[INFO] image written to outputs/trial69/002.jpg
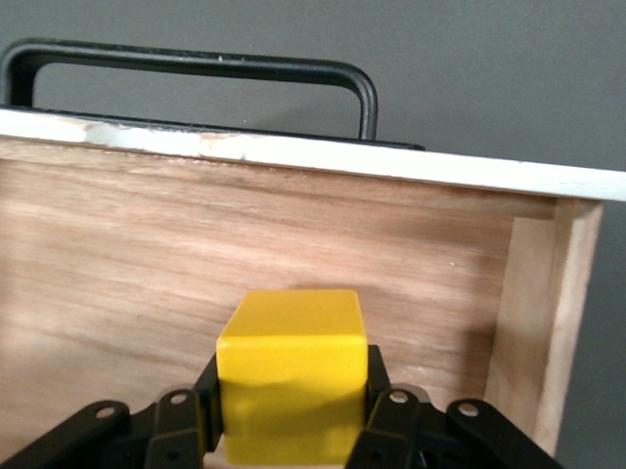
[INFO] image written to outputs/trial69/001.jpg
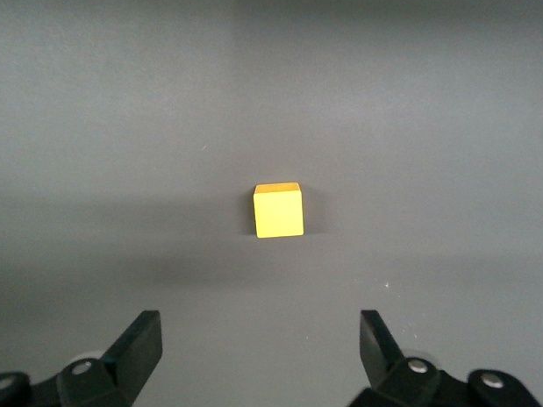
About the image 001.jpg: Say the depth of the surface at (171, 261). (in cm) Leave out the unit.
42.7
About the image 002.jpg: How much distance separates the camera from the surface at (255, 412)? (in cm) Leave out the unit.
12.5
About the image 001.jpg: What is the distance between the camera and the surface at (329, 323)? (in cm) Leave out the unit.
44.8
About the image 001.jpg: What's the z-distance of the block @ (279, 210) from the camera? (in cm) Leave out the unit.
36.3
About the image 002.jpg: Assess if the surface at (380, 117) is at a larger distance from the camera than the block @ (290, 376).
yes
